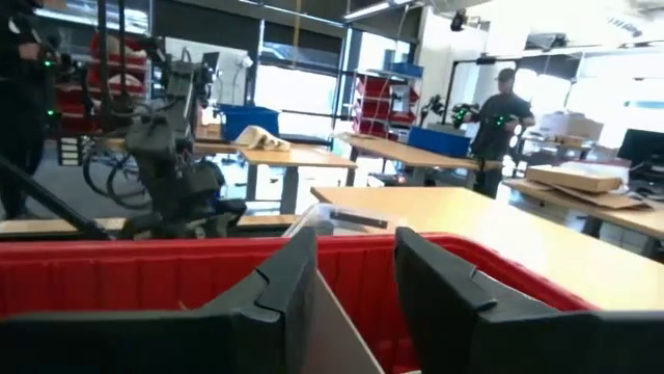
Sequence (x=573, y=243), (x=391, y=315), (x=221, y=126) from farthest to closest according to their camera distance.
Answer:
(x=221, y=126)
(x=573, y=243)
(x=391, y=315)

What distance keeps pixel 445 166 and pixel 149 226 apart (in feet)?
8.19

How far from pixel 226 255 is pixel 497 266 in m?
0.29

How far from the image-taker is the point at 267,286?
0.223 feet

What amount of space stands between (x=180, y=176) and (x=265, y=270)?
47.5 cm

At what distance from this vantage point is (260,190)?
11.278 feet

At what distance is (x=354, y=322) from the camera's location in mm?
397

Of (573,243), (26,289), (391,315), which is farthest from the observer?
(573,243)

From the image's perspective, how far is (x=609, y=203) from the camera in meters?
1.41

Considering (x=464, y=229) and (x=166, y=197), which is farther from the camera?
(x=464, y=229)

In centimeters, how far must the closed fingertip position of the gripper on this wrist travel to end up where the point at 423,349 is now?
3.7

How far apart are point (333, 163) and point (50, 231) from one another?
5.358ft

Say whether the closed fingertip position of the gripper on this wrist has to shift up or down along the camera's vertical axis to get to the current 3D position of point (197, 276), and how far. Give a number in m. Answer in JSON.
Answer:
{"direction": "down", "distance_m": 0.070}

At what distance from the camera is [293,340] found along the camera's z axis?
0.07 meters

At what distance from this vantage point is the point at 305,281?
8.1 cm

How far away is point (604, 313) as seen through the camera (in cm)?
3.7

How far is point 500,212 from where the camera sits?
1.17 metres

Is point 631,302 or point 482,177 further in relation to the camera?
point 482,177

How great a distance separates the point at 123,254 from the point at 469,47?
223.83 inches

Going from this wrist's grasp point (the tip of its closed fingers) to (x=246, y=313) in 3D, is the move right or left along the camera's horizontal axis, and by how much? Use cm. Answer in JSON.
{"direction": "left", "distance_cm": 2.4}

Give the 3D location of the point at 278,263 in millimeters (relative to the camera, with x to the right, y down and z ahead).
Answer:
(-12, 18, 79)

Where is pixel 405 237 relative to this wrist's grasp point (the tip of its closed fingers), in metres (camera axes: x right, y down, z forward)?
(0.011, -0.003, -0.012)

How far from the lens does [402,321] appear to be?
0.42 meters

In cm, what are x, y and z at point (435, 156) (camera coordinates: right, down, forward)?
(93.3, -24.2, 300.0)

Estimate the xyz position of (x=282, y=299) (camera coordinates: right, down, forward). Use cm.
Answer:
(-0.9, 2.2, 6.3)

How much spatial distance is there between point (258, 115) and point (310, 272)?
8.155ft
